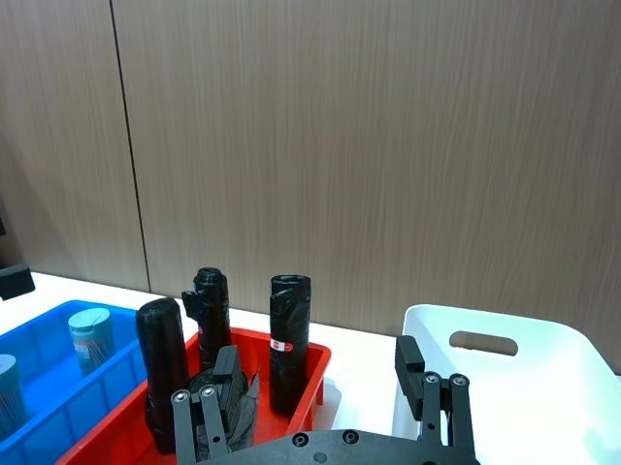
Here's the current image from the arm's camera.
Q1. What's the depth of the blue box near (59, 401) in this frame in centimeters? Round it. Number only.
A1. 37

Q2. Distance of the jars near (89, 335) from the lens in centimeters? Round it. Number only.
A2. 48

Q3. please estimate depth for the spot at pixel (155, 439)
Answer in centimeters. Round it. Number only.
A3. 39

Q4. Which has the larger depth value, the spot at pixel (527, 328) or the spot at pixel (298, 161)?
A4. spot at pixel (298, 161)

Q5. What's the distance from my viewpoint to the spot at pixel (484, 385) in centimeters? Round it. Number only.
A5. 48

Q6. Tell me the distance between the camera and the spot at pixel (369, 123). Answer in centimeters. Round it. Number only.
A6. 53

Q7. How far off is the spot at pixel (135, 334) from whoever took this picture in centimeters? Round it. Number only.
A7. 53

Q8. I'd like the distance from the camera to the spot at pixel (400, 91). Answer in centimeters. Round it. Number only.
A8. 50

